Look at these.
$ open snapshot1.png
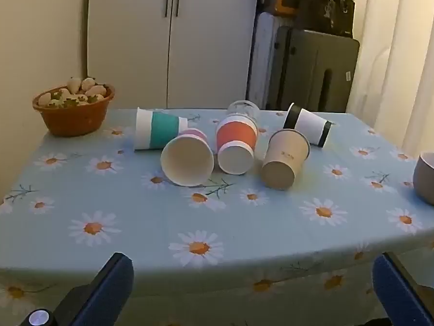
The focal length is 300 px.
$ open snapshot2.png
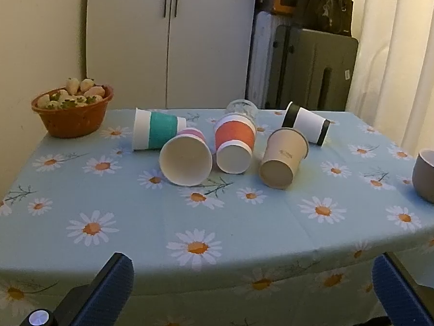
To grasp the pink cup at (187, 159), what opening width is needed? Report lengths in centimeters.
Approximately 7.6 cm.

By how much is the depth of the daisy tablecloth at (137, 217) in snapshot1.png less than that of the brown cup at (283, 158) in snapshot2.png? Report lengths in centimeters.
7.7 cm.

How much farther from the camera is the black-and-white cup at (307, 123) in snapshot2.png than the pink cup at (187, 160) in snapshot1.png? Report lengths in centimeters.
17.3 cm.

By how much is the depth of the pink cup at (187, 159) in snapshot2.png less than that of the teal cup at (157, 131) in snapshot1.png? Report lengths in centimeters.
6.6 cm.

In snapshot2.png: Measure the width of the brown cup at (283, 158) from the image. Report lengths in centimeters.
Approximately 5.7 cm.

